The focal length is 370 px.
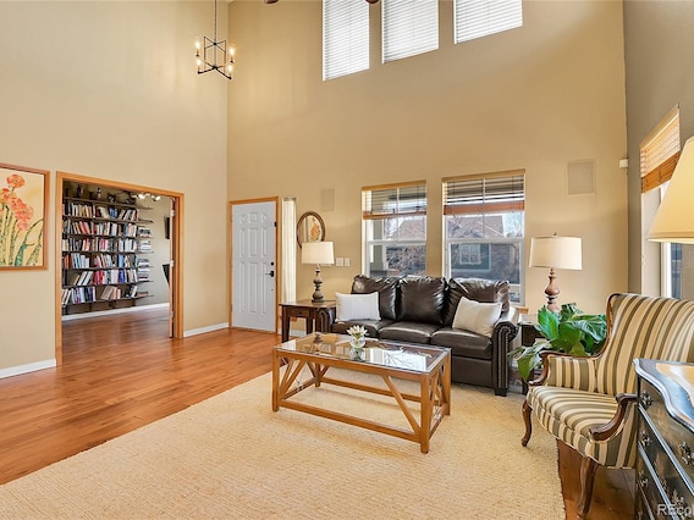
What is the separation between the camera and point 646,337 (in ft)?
6.64

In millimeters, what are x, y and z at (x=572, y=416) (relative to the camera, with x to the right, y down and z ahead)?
(1072, 747, 1744)

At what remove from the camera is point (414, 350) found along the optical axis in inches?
110

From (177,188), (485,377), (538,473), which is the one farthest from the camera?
(177,188)

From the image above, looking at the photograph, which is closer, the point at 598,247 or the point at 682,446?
the point at 682,446

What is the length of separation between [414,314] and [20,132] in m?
4.46

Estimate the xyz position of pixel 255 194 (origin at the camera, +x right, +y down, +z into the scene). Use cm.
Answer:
(-142, -102, 569)

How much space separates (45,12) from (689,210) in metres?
5.59

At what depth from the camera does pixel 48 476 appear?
6.29ft

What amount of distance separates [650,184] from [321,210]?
11.7ft

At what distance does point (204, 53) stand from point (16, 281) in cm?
414

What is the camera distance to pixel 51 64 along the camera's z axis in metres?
3.92

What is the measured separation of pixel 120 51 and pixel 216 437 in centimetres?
476

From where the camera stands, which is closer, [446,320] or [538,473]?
[538,473]

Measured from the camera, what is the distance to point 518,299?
161 inches

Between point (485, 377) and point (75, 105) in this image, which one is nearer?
point (485, 377)

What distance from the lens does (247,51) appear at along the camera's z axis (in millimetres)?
5799

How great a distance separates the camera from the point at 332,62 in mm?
5152

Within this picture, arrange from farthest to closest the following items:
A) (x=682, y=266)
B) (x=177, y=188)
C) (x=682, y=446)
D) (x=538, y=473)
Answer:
1. (x=177, y=188)
2. (x=682, y=266)
3. (x=538, y=473)
4. (x=682, y=446)

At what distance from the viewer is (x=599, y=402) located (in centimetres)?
190

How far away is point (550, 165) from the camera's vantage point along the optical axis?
3.86m

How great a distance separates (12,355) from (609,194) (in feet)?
20.2

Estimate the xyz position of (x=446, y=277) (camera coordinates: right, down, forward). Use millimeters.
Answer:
(1202, 214, 4426)
